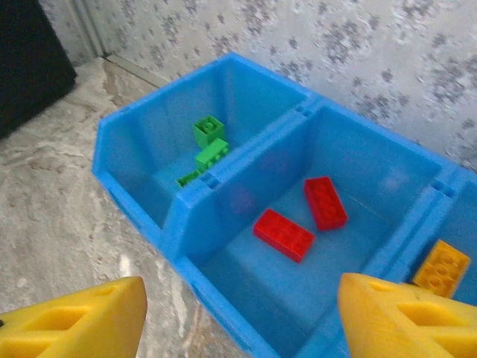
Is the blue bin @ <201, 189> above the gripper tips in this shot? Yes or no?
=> Yes
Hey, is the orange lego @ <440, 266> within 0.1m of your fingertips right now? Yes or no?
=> No
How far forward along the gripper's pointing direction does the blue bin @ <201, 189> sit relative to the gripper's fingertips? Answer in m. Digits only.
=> 0.158
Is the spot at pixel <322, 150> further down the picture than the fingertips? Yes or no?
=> No
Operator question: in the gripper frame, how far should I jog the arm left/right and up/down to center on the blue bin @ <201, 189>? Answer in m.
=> 0.034 to the left, 0.045 down
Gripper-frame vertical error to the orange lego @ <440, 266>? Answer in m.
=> 0.133 down
